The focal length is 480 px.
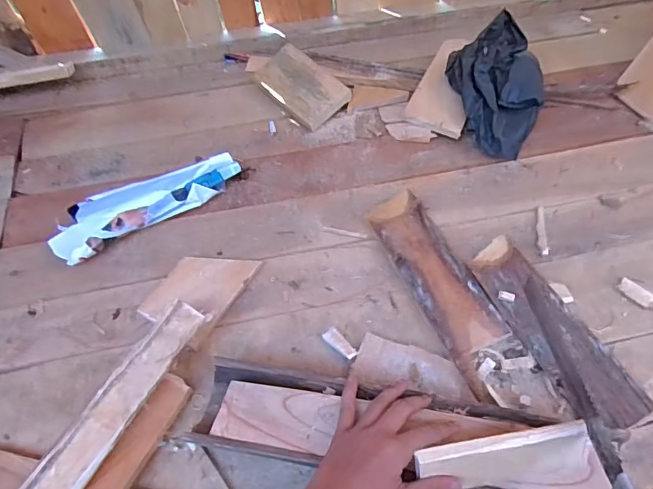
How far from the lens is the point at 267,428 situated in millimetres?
476

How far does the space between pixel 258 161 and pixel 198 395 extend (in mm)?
372

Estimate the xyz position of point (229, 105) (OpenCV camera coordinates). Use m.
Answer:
(-0.168, -0.242, 0.825)

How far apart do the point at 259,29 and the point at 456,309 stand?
25.54 inches

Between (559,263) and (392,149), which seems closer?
(559,263)

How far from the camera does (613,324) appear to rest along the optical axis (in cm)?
58.4

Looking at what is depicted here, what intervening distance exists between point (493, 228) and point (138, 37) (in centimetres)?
71.3

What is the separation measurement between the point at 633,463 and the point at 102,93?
3.090ft

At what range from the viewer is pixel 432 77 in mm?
791

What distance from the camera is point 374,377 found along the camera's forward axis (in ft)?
1.79

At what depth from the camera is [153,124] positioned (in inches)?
31.64

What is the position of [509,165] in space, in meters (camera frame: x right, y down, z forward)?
(0.282, -0.122, 0.734)

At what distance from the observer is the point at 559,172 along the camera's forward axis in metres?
0.73

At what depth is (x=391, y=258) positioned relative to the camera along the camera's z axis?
62.9 cm

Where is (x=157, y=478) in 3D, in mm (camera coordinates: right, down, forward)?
(-178, 248, 503)

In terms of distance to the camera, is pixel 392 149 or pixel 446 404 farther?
pixel 392 149

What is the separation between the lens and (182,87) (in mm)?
853

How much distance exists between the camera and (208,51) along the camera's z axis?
885 mm

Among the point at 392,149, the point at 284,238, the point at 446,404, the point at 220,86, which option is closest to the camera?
the point at 446,404

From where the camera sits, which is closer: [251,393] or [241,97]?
[251,393]

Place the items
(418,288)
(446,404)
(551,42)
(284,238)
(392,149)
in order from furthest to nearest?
1. (551,42)
2. (392,149)
3. (284,238)
4. (418,288)
5. (446,404)

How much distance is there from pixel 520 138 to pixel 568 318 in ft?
0.95

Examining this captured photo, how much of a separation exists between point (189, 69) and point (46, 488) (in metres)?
0.70
